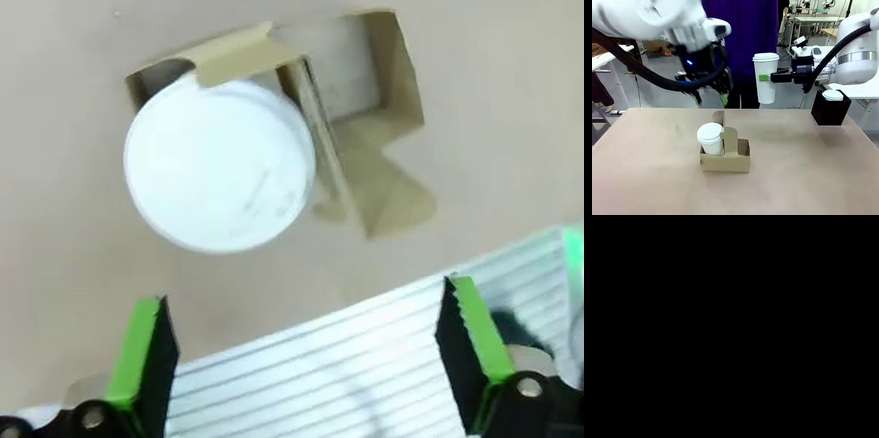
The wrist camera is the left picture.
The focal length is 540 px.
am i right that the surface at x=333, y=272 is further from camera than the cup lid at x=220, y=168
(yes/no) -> Yes
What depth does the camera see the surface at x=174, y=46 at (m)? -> 0.388 m, roughly.
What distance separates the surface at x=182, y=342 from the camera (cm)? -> The camera is 47.7 cm from the surface at x=182, y=342.
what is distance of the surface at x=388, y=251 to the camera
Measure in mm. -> I'd estimate 482 mm.
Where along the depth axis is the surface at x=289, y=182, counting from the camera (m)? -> That's 0.243 m.
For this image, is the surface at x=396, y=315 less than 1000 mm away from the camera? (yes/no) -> Yes
